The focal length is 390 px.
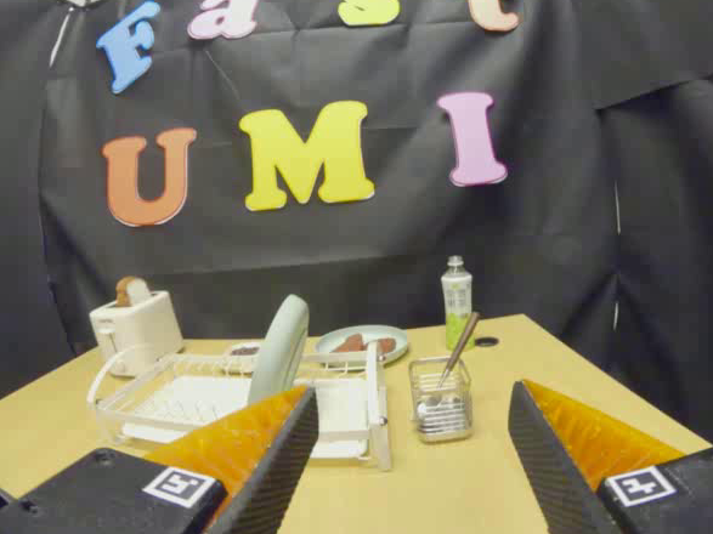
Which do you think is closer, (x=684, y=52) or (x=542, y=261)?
(x=684, y=52)

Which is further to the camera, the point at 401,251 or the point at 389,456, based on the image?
the point at 401,251

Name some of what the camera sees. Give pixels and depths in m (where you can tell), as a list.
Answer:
- wooden tabletop (407, 516): 0.297 m
- white dish rack (237, 396): 0.597 m
- small clear basket (441, 401)
- small green bottle (457, 289): 0.738 m
- spoon (459, 348)

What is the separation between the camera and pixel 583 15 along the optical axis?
0.828 meters

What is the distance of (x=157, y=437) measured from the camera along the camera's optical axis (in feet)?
1.404

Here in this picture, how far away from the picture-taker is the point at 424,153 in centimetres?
98.7

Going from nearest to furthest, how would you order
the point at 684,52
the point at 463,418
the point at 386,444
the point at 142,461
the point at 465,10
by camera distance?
the point at 142,461
the point at 386,444
the point at 463,418
the point at 684,52
the point at 465,10

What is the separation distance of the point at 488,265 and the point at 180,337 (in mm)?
824

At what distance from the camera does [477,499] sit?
0.305m

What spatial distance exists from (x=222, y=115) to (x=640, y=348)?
4.685 ft

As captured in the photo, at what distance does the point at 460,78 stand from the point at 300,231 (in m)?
0.666

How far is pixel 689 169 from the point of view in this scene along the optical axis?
620 millimetres

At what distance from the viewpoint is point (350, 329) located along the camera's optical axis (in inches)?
35.44

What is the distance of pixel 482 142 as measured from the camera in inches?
38.27

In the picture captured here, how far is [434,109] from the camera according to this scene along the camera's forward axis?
97.1cm

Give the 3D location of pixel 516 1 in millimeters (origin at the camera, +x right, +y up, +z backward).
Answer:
(482, 987, -900)

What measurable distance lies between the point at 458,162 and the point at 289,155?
0.455 m

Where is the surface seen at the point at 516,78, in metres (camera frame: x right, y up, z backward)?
(0.442, 0.618, -0.924)
